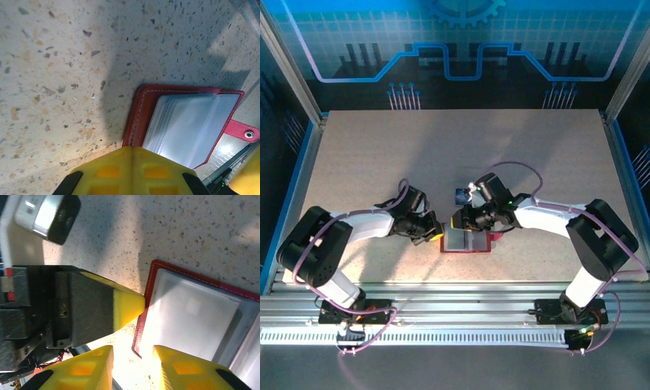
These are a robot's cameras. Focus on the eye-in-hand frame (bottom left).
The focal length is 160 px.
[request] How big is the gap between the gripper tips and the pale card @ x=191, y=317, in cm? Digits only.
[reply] 4.9
